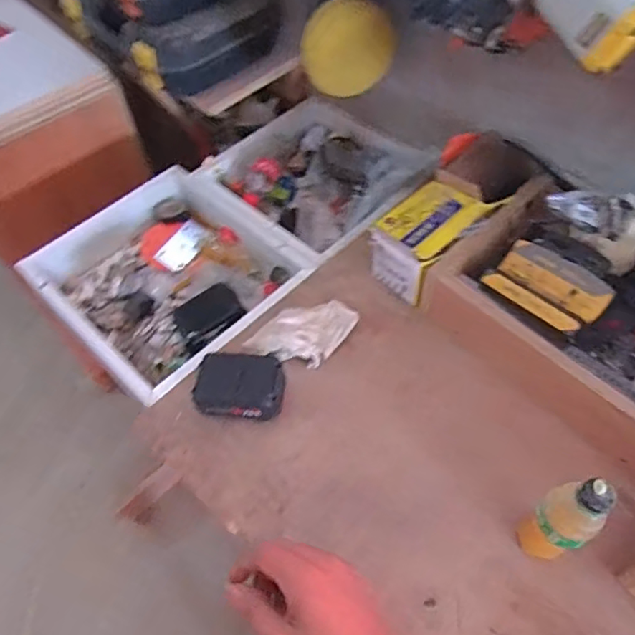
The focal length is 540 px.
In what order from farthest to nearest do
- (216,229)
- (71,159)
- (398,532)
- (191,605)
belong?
(191,605), (71,159), (216,229), (398,532)

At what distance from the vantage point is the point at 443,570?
0.624m

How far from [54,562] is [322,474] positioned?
3.464 feet

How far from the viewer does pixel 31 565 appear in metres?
1.388

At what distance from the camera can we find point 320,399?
759 millimetres

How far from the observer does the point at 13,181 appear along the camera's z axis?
105.2cm

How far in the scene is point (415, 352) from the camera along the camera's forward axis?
79.5cm

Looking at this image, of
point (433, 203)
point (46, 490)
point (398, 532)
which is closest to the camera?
point (398, 532)

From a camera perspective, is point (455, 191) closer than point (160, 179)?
Yes

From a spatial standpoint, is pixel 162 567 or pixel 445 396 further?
pixel 162 567

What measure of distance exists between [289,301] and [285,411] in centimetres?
18.3

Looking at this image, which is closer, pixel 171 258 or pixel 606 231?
pixel 606 231

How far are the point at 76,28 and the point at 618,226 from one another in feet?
3.560

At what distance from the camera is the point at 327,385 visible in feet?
2.532

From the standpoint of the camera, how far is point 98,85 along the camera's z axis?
1.071m

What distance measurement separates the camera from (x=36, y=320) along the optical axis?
164.3 centimetres

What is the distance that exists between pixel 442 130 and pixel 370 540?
702 millimetres

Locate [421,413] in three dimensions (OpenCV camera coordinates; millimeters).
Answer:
(141, 130, 741)

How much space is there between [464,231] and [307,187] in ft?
1.393

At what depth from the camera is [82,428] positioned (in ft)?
5.282

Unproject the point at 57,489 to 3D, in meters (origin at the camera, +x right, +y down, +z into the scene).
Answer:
(-0.744, 0.492, 1.565)

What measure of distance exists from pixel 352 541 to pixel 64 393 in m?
1.261

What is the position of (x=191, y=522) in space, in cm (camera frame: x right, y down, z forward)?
(-33.0, 53.7, 143.2)
